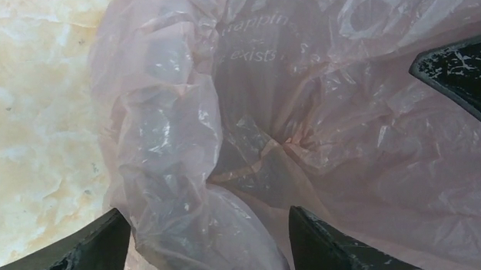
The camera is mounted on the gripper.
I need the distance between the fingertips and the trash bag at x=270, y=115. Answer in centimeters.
20.9
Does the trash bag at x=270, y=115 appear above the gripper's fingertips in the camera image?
yes
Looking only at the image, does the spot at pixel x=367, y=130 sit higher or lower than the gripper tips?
higher
